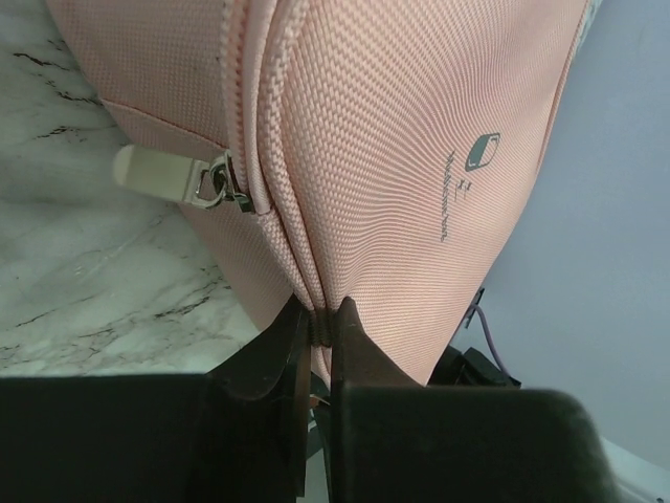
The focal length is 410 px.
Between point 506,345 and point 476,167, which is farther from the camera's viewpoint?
point 506,345

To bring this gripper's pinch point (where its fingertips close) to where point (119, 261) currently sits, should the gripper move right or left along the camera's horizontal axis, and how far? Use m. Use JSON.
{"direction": "left", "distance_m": 0.081}

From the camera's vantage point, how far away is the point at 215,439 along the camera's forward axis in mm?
34

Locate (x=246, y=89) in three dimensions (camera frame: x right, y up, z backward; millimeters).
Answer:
(-18, 34, -83)

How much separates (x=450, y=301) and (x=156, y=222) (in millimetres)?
163

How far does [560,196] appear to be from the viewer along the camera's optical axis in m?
0.711

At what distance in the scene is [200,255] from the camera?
19.8cm

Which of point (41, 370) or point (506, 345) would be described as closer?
point (41, 370)

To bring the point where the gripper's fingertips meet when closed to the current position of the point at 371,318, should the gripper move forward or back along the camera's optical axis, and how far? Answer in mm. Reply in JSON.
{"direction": "forward", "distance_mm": 21}

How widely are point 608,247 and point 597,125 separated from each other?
0.205 m

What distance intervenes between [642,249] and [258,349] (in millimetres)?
763

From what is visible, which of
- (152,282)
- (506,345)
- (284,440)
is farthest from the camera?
(506,345)

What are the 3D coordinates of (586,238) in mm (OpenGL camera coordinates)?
(427, 31, -696)

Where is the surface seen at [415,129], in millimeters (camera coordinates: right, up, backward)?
(26, 42, -135)

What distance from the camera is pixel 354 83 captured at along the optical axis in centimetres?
9.9

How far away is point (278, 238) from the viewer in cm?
10.7

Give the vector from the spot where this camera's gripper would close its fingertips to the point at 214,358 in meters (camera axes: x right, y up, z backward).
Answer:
(-0.066, -0.041, -0.090)

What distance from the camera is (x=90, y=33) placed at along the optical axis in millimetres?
108

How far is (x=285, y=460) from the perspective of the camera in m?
0.062

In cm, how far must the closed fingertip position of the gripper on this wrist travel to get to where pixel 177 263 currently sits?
8.0

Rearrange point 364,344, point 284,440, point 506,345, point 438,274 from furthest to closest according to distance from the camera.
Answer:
point 506,345 > point 438,274 > point 364,344 > point 284,440

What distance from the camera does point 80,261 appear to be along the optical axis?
151 mm

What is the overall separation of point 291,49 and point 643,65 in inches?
30.85

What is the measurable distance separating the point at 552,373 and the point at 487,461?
0.840m

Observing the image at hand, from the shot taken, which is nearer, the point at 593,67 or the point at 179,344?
the point at 179,344

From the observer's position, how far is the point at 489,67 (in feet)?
0.529
